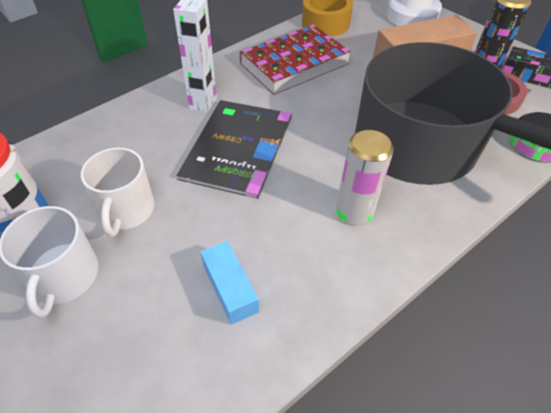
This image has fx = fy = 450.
Between the pot at [447, 100] and the can at [363, 176], the one that comes first in depth is the can.
Point [217, 0] has a depth from the camera of two hundred sixty centimetres.
The camera's distance to point [287, 12] is greater than its distance to point [505, 81] by one hundred eighty-five centimetres.
As the crow flies, the can at [363, 176] to the pot at [447, 100] is thirty-two centimetres.
